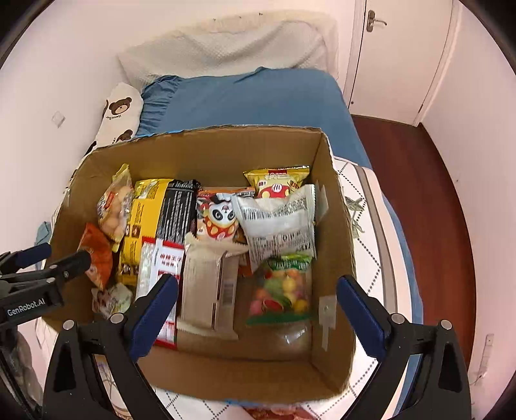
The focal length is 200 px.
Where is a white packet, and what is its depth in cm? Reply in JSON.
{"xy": [278, 226], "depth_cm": 18.5}
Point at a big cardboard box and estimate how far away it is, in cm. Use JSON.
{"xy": [206, 368], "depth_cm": 15.1}
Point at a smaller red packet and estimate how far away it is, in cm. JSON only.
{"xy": [94, 241], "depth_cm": 17.5}
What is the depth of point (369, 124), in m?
1.360
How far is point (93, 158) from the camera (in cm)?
20.9
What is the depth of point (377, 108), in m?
1.299
